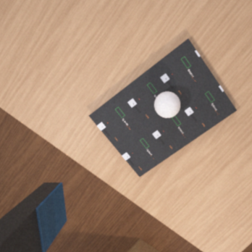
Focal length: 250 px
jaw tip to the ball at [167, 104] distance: 10.9 inches
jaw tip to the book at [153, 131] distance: 12.8 inches
